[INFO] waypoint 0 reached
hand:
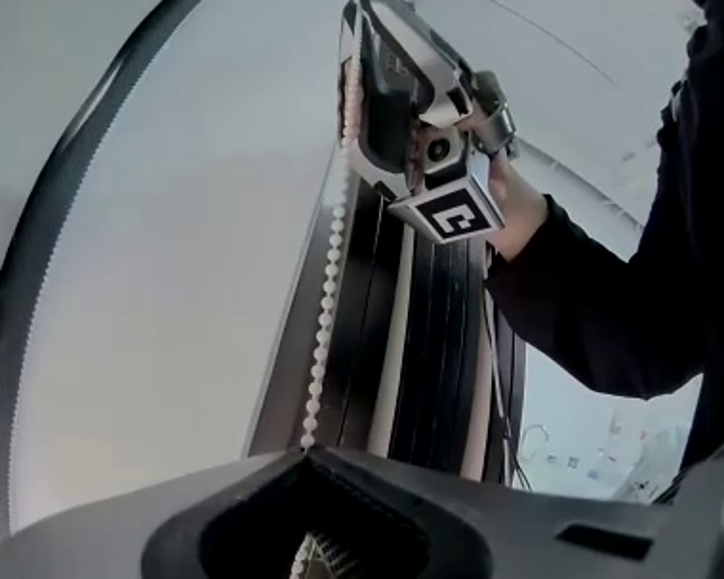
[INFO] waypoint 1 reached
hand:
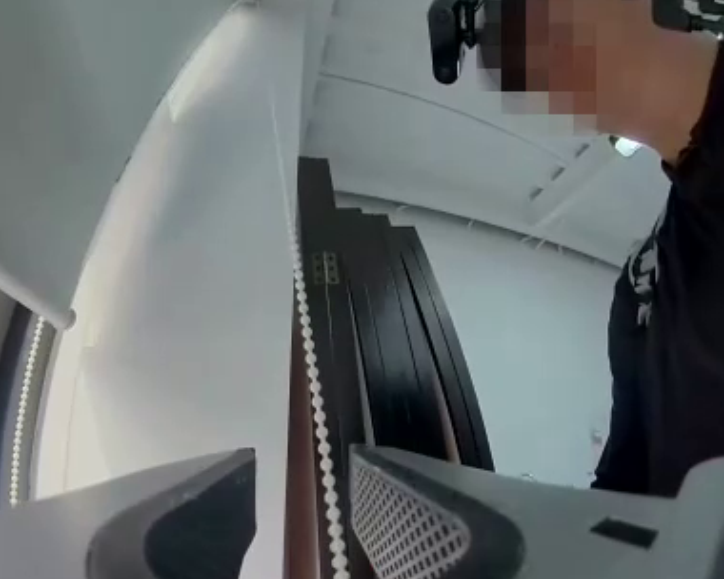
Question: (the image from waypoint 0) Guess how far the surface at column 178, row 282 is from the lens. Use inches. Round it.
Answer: roughly 8 in

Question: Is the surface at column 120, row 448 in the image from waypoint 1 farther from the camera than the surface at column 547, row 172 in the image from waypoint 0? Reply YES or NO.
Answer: NO

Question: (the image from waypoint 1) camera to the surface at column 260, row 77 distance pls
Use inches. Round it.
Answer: roughly 19 in

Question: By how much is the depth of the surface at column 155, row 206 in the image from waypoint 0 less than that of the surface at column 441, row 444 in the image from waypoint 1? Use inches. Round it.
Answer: 9 in

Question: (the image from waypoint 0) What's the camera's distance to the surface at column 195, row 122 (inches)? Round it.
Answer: roughly 10 in

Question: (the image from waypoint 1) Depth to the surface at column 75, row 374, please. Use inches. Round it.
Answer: roughly 7 in

